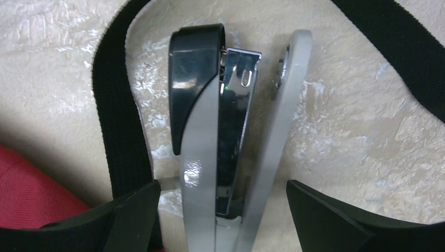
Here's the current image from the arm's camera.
Q: Please estimate how far the strap at <112, 120> lies from the stapler at <225, 131>. Reply in plain English.
A: Just about 76 mm.
Q: From where the camera sits, does the stapler at <225, 131> lie nearer than the strap at <112, 120>? (Y/N)
A: Y.
Q: I'd like to know the distance between point <60, 103> and point <340, 22>. Reply in plain English.
A: It comes to 172 mm.
Q: Point <60, 103> closer than 100 mm to the lens? (Y/N)
A: N.
Q: Checking: how far is point <195, 39> from point <281, 231>? Reply in plain English.
A: That's roughly 142 mm.
Q: Measure point <403, 189> to point <119, 239>, straight line. Reply in plain English.
A: Looks like 175 mm.
Q: Quick one: depth of point <216, 211>? Reply in plain English.
A: 125 mm, roughly.
Q: Compare the depth of point <119, 239> and point <403, 189>. Which is farther? Reply in plain English.
A: Point <403, 189>, it's more distant.
